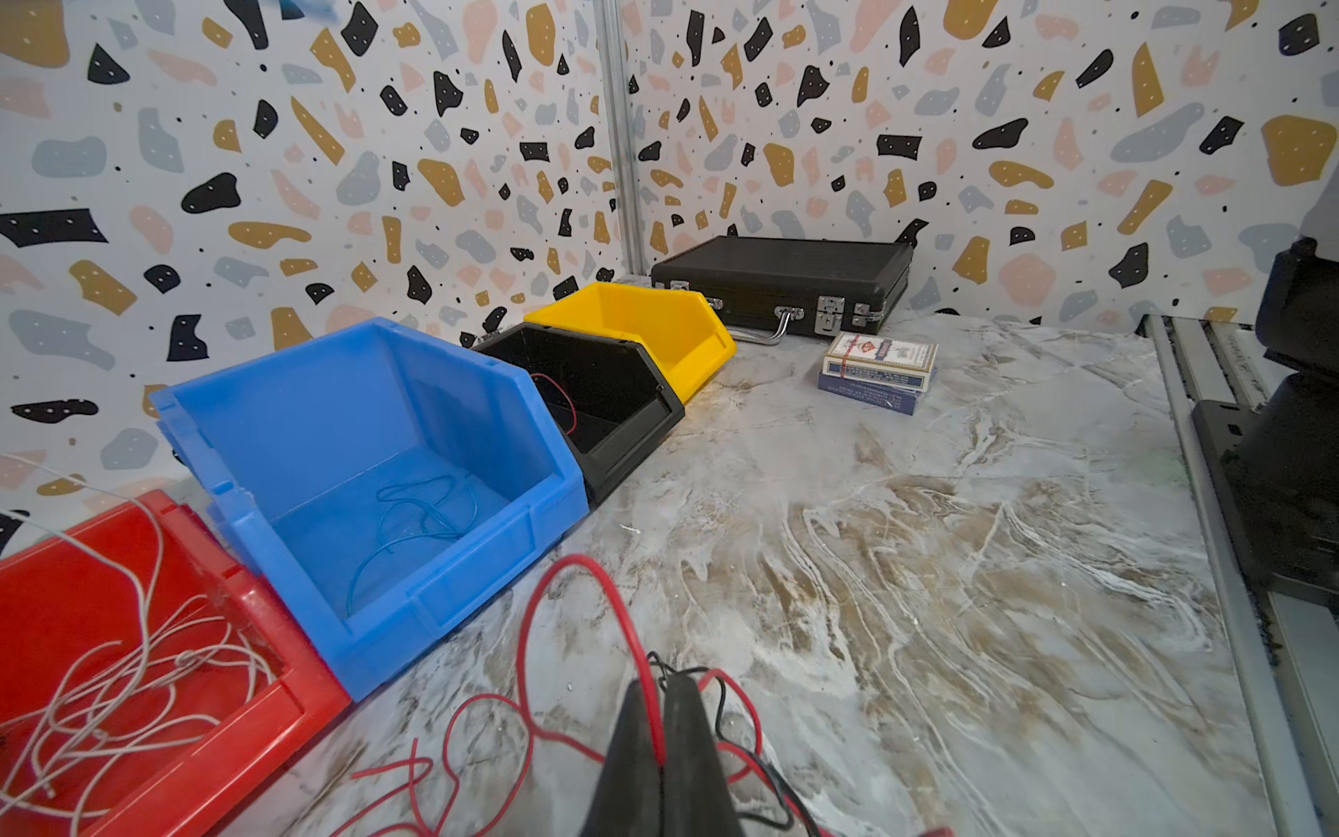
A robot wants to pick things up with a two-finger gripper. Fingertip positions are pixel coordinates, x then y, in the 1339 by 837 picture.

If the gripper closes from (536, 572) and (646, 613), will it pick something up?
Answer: No

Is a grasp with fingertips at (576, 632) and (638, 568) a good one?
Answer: Yes

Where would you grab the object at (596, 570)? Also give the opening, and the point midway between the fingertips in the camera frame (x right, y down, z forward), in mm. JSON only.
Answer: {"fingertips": [[587, 611], [627, 578]], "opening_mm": 31, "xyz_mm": [-32, 89, 280]}

